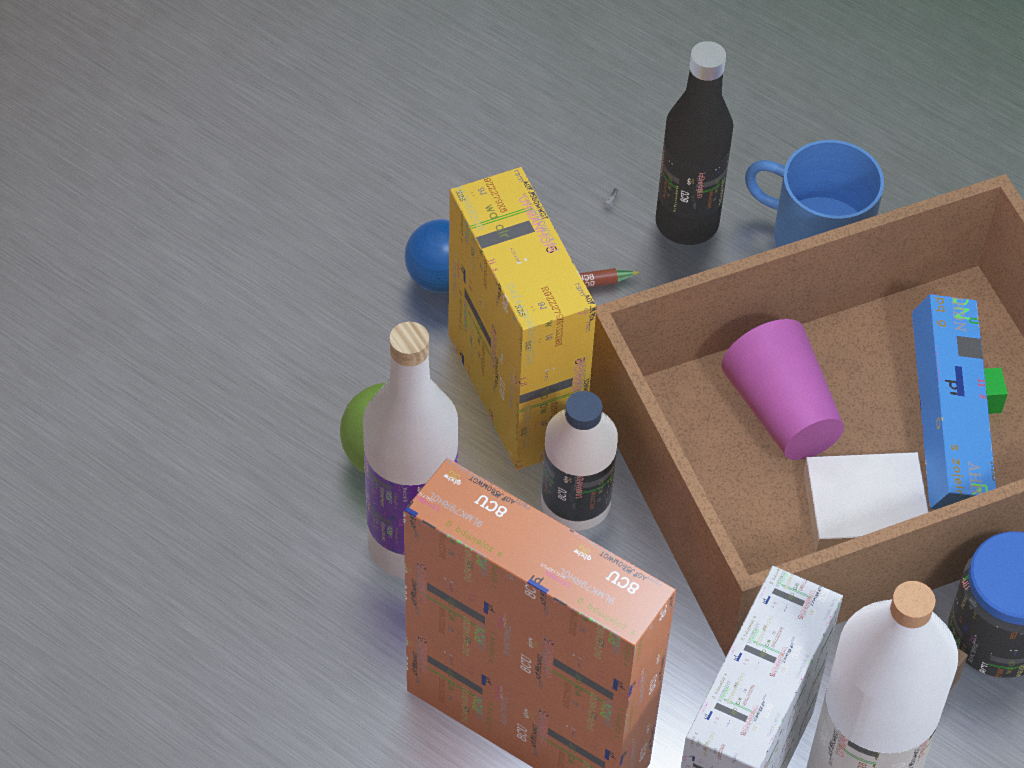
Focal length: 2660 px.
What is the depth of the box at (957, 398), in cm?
229.7
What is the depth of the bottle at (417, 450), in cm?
211.7
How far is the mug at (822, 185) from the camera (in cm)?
250.6
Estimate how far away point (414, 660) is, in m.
2.143
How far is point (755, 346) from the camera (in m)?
2.306
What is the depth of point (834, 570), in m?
2.155
